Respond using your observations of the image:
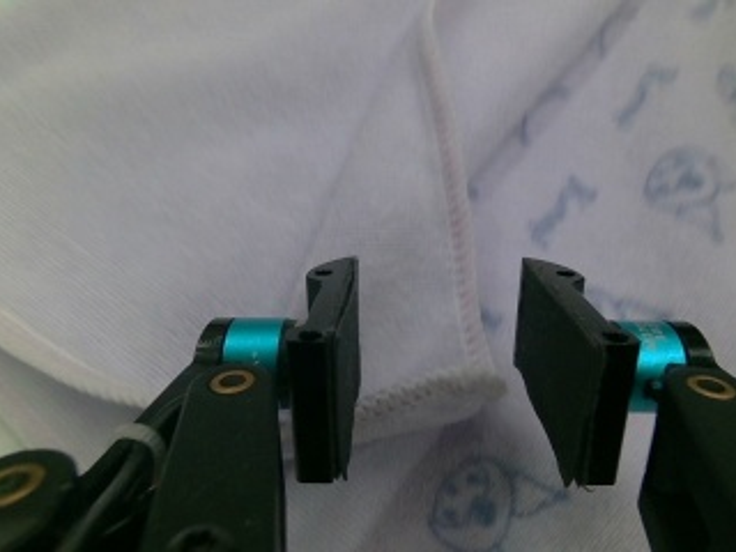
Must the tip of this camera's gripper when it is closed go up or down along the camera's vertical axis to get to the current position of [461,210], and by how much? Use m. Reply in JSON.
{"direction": "up", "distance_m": 0.024}

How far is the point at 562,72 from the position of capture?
172 millimetres

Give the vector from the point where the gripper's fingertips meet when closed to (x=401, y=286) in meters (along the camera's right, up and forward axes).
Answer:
(-0.007, 0.005, 0.005)

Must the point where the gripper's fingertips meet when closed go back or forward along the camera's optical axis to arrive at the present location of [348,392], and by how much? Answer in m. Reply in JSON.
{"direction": "back", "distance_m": 0.028}

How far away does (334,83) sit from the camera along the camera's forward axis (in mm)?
162

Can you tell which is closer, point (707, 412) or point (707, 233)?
point (707, 412)

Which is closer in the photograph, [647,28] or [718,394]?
[718,394]

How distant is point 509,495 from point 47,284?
0.107 metres

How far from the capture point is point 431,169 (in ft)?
0.438

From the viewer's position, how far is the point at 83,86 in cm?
15.6

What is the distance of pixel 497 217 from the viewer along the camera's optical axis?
0.149 metres

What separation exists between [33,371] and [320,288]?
0.059 metres

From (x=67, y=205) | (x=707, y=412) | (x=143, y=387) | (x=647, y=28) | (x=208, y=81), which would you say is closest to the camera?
(x=707, y=412)

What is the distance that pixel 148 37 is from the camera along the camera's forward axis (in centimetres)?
16.7

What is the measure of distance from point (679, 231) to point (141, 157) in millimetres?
154

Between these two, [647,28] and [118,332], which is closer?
[118,332]

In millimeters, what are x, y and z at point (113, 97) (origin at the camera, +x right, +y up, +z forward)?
(-77, 54, 154)

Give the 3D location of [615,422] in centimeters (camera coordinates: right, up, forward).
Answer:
(3.7, -2.2, 7.2)

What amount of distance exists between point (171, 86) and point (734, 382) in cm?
16.1

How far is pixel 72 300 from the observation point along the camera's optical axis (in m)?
0.110

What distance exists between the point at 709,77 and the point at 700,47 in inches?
0.60

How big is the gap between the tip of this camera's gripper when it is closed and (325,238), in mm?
34

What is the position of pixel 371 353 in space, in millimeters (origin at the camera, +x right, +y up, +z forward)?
(1, -17, 110)

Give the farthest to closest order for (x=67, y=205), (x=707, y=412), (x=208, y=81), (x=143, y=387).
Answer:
(x=208, y=81)
(x=67, y=205)
(x=143, y=387)
(x=707, y=412)

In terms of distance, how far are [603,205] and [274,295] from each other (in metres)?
0.100

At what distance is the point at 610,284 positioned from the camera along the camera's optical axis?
0.423ft

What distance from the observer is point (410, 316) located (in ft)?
0.372
